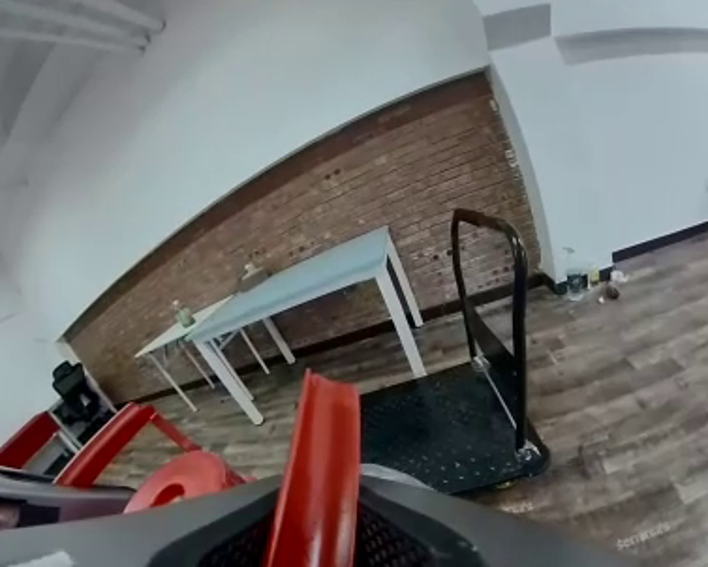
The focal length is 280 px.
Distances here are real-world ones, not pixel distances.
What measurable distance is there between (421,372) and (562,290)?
1105mm

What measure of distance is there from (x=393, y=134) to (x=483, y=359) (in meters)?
1.396

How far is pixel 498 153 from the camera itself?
165.3cm

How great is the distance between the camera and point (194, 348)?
8.220ft

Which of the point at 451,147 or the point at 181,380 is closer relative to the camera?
the point at 451,147

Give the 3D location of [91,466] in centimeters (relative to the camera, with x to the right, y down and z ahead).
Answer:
(-14.2, 9.3, 9.4)

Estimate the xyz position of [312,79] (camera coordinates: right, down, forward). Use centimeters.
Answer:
(-21.8, -122.9, 155.7)

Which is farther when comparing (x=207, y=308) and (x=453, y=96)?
(x=207, y=308)

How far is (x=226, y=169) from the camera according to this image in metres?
1.807

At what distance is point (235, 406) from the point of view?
1.999m

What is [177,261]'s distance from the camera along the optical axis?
2.215m

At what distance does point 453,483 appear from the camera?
2.326ft

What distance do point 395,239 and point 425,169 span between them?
47.9 cm

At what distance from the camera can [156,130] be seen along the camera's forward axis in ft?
5.784

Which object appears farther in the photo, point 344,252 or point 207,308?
point 207,308

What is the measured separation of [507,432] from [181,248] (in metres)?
2.532

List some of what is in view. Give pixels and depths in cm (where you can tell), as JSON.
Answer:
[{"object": "cart", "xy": [442, 427], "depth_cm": 93.1}, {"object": "cap", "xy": [179, 483]}]

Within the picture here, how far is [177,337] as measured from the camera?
1.712 m
